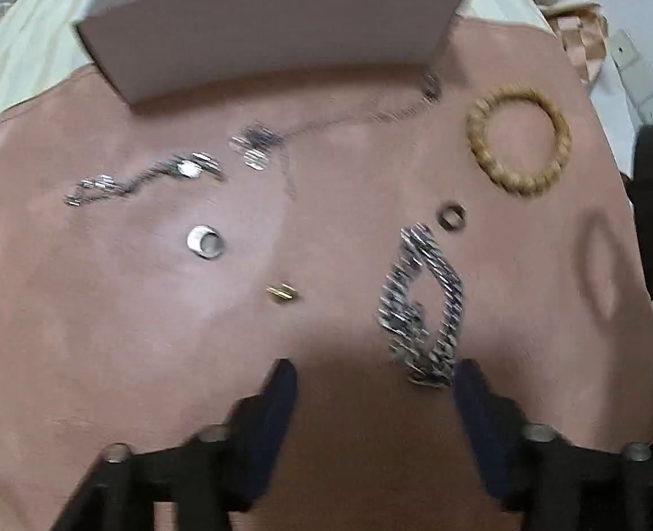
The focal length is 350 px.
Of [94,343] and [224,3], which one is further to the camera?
[94,343]

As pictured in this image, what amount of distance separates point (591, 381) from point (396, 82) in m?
0.195

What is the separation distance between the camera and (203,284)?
0.142 metres

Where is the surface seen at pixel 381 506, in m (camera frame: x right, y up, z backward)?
(0.021, -0.106, -0.126)

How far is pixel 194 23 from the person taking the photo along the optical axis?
11.3 cm

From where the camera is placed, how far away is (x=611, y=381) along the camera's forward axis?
0.458 feet

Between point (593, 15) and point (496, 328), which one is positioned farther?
point (593, 15)

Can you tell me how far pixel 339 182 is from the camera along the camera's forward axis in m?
0.154

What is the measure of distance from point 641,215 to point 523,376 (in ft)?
0.300

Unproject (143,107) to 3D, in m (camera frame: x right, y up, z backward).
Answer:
(-0.102, 0.085, -0.157)

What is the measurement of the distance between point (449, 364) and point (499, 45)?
0.207 metres

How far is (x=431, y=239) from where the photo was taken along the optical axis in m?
0.150

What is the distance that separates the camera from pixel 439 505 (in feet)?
0.414

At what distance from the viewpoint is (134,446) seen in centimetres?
12.6

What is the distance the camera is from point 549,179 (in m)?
0.160

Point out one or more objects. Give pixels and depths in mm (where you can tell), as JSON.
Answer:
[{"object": "gold earring", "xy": [283, 293], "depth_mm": 143}, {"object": "thin silver necklace", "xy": [337, 121]}, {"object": "chunky silver chain", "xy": [423, 309]}, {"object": "silver ring", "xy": [205, 241]}, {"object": "pink cloth", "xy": [87, 343], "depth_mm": 134}, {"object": "silver bracelet", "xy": [144, 178]}]

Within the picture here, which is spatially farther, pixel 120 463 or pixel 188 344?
pixel 188 344

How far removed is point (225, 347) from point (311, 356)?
3.6cm
